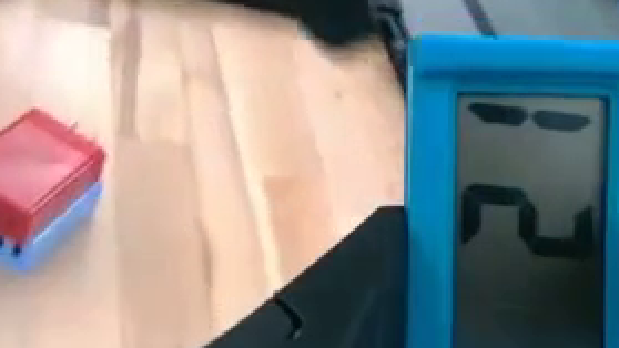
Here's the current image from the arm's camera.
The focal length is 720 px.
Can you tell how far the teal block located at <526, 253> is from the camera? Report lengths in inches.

Approximately 3.8in

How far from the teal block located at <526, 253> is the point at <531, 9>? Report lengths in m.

Approximately 2.964m

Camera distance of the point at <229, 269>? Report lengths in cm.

Approximately 45.2cm

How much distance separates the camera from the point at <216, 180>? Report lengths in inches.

Approximately 19.5in

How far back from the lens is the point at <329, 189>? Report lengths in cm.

Approximately 52.5cm

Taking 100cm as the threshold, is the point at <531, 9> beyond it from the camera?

Yes

